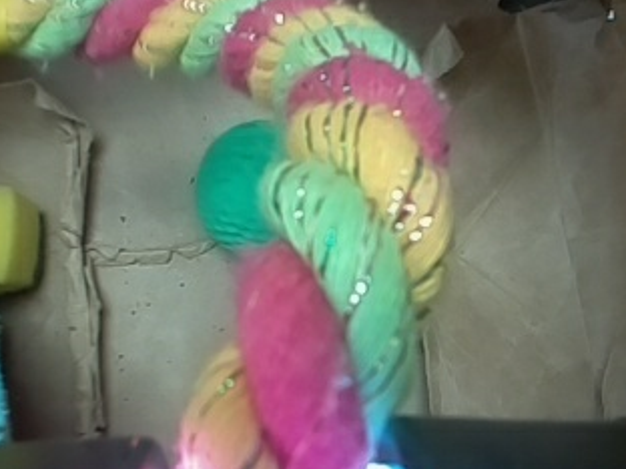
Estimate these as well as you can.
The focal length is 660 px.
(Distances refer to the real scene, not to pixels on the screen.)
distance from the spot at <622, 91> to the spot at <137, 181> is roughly 146 millimetres
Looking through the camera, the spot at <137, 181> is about 198 millimetres away.
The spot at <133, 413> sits 186 millimetres from the camera.
